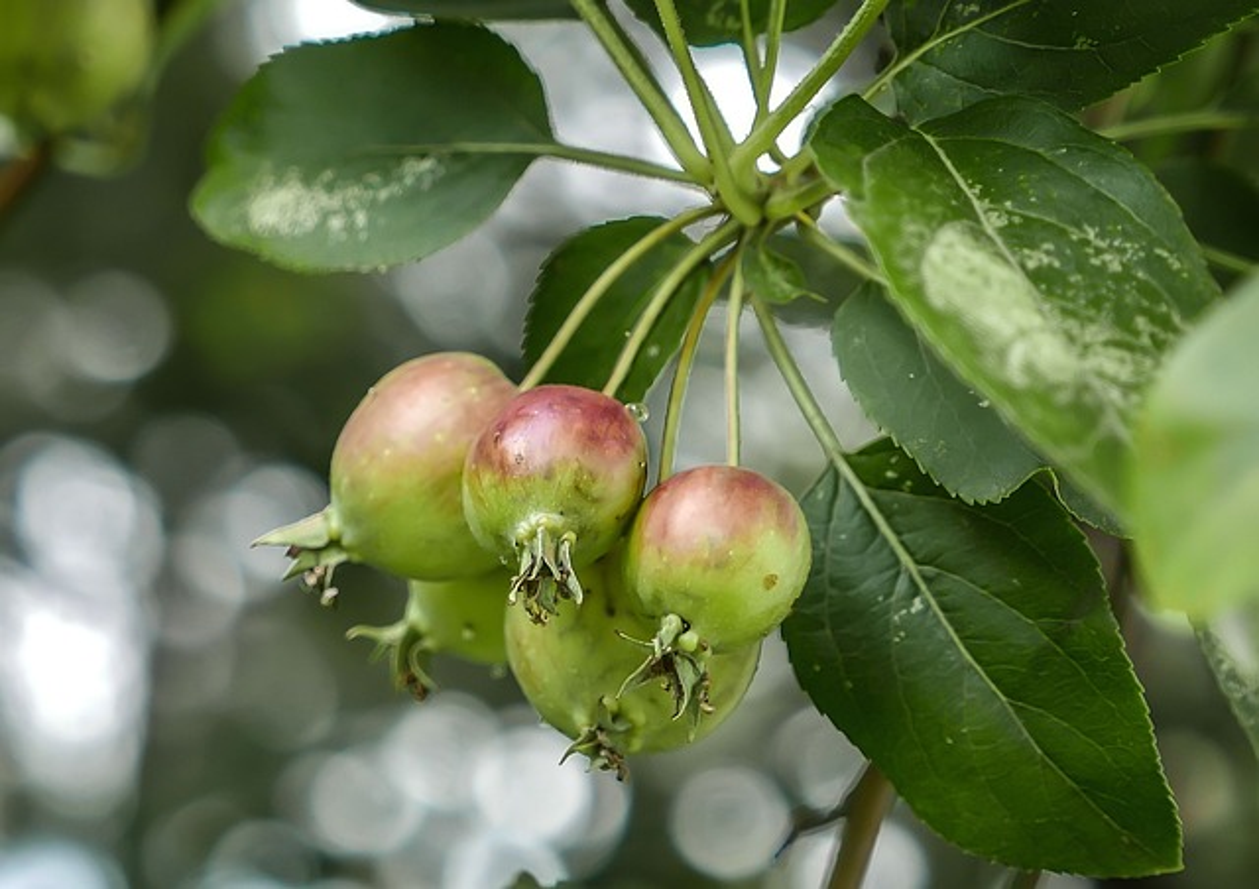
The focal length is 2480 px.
How far is the red-blushed fruit located at [404, 474] located from the unripe fruit cluster located at [557, 553]?
2.9 cm
To pick up the unripe fruit cluster, how wide is it across?
5.9 cm
width of the red-blushed fruit located at [404, 474]?
2.6 cm
